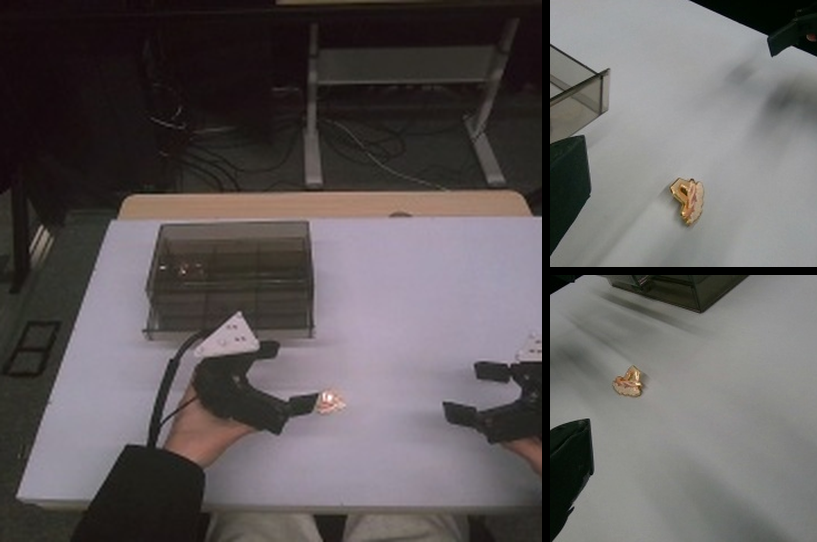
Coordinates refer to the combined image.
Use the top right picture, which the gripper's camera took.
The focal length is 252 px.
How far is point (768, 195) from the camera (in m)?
0.22
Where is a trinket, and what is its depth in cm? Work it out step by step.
Position in the image: (689, 201)
Endpoints: (682, 178), (698, 216)
Size in pixels = √((698 − 682)² + (216 − 178)²) = 41 px
Physical size ≈ 3.0 cm
Distance = focal length × physical size / size in pixels = 252 × 3.0 / 41 = 18.4 cm
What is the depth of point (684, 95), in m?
0.29
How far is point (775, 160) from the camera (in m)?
0.25
